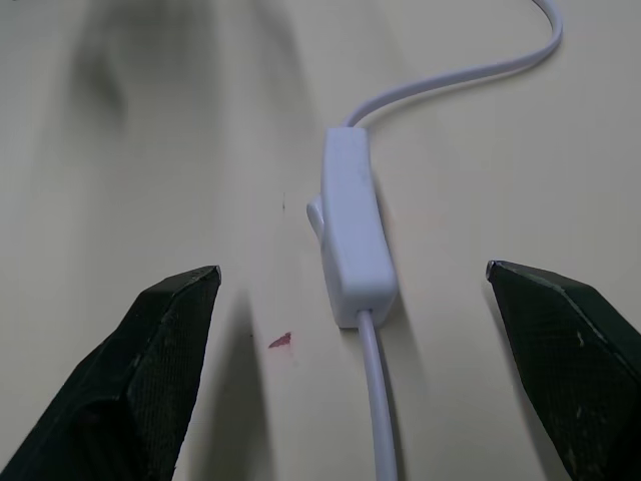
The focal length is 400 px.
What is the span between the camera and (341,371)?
0.367 feet

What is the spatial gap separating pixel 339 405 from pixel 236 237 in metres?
0.063

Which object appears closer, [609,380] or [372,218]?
[609,380]

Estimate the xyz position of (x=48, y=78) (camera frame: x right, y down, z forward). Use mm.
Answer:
(-124, -75, 183)

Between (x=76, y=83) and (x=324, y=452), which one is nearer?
(x=324, y=452)

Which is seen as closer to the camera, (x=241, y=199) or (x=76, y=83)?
(x=241, y=199)

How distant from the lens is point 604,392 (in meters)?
0.061

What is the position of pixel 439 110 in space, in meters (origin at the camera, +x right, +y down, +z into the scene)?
(0.050, -0.052, 0.160)

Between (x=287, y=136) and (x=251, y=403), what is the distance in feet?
0.325

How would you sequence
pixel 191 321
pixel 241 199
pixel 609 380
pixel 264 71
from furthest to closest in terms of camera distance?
pixel 264 71, pixel 241 199, pixel 191 321, pixel 609 380

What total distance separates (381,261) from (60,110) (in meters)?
0.159

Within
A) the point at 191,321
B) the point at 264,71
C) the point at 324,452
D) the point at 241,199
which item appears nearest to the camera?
the point at 191,321

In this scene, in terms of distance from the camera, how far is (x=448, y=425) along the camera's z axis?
102mm

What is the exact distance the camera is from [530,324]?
0.082 m

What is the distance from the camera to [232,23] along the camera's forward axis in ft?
0.653

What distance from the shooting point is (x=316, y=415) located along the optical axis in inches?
4.20

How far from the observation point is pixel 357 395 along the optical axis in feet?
0.356

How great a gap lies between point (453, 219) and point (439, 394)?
0.057 metres

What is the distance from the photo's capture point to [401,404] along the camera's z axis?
0.106 meters

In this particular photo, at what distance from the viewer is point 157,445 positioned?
6.4 cm

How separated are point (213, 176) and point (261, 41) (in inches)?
3.26

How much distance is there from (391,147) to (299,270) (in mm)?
60

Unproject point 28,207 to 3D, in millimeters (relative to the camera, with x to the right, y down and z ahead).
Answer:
(-106, -12, 145)
